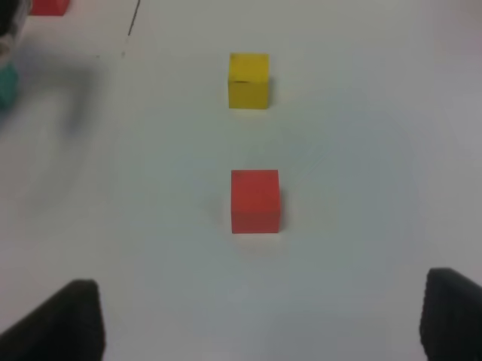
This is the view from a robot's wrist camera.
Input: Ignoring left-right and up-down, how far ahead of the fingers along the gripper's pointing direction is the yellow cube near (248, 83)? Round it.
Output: 0.35m.
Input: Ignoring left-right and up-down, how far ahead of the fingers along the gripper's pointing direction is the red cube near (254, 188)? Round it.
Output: 0.24m.
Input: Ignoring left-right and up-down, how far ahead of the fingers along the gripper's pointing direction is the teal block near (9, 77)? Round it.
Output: 0.38m.
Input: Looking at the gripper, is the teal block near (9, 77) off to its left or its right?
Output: Left.
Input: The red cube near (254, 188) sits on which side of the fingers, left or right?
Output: Right.
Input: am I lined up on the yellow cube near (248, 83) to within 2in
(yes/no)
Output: Yes.
